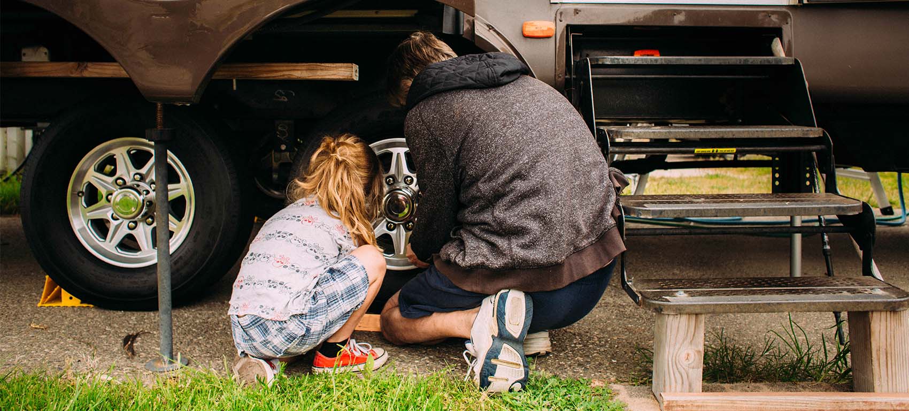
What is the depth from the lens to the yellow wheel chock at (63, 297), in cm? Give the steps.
Edge pixels: (45, 276), (91, 307)
Real size across the line of sight ≈ 25.5 cm
Apparent size = √((91 − 45)² + (307 − 276)²) = 55 px
Focal length ≈ 670 px
Distance = focal length × real size ÷ apparent size = 670 × 25.5 ÷ 55 = 310.6 cm
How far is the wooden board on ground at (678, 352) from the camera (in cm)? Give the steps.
Edge pixels: (662, 313), (658, 401)
Real size across the line of sight ≈ 26.2 cm
Apparent size = √((662 − 658)² + (401 − 313)²) = 88 px
Distance = focal length × real size ÷ apparent size = 670 × 26.2 ÷ 88 = 199.5 cm
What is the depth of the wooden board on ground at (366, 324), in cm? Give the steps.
Edge pixels: (354, 328), (380, 328)
Real size across the line of sight ≈ 10.8 cm
Apparent size = 380 − 354 = 26 px
Distance = focal length × real size ÷ apparent size = 670 × 10.8 ÷ 26 = 278.3 cm
